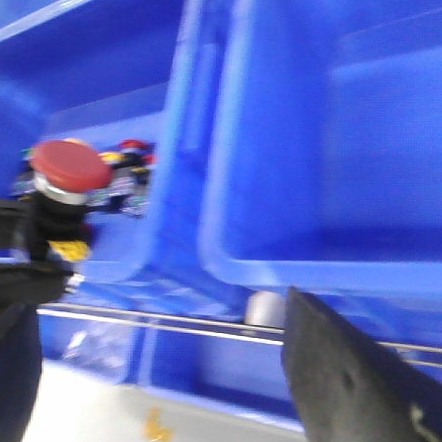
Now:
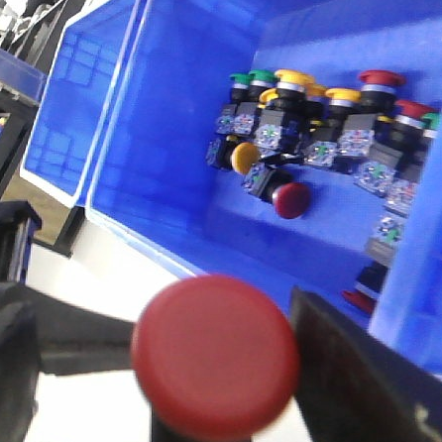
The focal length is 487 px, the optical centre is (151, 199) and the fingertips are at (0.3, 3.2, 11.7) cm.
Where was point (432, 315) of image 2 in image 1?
[171, 235]
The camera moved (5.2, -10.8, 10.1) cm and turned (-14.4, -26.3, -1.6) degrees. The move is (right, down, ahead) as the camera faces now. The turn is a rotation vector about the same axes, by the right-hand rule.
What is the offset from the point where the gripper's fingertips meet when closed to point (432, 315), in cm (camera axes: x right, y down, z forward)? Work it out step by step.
Same point in image 1: (171, 235)
Lens distortion: small
Corrected for the turn = (171, 235) rotated by (14.4, 26.3, 1.6) degrees = (421, 110)
Parallax in y = 110 − 315 = -205 px
Pixels from centre = 110 − 199 = -89 px
Depth = (focal length × move down − pixels from centre × move ahead) ÷ parallax = (487 × (-10.8) − (-89) × 10.1) ÷ (-205) = (-5259.6 − (-898.9)) ÷ (-205) = -4360.7 ÷ (-205) = 21.3 cm
Right of the camera = (x − centre x) × depth ÷ focal length = (432 − 151) × 21.3 ÷ 487 = 12.3 cm
Down from the camera = (y − centre y) × depth ÷ focal length = (315 − 199) × 21.3 ÷ 487 = 5.1 cm
Offset = (right, down, depth) − fingertips = (12.3, 5.1, 21.3) − (0.3, 3.2, 11.7) = (12.0, 1.9, 9.6) cm
Between the fingers? no
